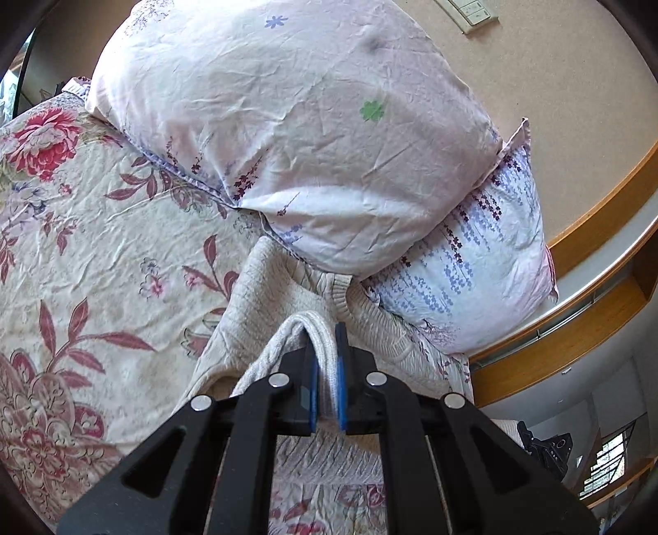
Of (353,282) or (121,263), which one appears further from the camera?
(353,282)

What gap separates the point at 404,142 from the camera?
23.9 centimetres

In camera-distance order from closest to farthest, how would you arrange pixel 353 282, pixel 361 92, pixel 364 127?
1. pixel 361 92
2. pixel 364 127
3. pixel 353 282

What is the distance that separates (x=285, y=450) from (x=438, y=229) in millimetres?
370

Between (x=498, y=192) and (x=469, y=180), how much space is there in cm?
9.7

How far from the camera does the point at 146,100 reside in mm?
170

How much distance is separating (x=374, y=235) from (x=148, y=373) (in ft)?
0.95

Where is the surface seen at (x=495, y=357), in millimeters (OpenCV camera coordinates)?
(1259, 664, 1511)

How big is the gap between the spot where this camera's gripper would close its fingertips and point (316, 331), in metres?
0.02

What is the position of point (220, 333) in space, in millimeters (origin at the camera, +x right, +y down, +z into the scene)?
(-92, 56, 198)

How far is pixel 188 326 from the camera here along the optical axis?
0.20 metres

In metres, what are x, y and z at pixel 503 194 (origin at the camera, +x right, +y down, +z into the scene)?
(0.297, -0.124, 0.339)

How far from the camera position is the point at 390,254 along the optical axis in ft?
1.14

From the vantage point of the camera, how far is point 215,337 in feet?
0.64

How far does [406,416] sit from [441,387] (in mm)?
539

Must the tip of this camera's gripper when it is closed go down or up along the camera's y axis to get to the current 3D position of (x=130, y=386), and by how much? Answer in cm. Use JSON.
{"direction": "down", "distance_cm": 5.3}

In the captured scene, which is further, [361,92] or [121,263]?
[361,92]

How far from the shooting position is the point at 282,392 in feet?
0.24

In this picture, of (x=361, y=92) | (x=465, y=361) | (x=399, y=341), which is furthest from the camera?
(x=465, y=361)

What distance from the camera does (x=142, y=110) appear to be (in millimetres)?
178

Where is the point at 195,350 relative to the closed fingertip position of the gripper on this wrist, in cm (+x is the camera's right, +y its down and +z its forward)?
(-11.6, 3.7, 6.0)

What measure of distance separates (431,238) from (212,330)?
0.34 m

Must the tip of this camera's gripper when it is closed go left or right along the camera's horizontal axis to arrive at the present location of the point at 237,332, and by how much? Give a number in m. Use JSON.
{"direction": "left", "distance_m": 0.078}

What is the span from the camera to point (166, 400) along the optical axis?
0.15 m

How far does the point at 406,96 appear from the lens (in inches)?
8.14

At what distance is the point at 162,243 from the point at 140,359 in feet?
0.39

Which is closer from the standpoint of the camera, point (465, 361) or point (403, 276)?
point (403, 276)
